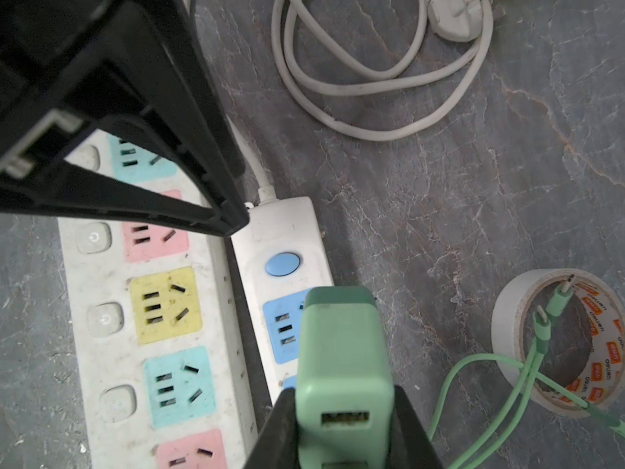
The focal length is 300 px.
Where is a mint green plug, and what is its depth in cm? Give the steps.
Position in the image: (346, 391)
Opposite edges: (296, 388), (393, 388)
Apparent span = 393 - 296 = 97 px
Real span ≈ 2.7 cm
Depth = focal length * real span / apparent span = 300 * 2.7 / 97 = 8.4 cm
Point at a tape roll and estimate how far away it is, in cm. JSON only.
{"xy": [600, 382], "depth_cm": 21.2}
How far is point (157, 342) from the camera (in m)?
0.166
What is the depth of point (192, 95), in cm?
9.1
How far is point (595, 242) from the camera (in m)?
0.240
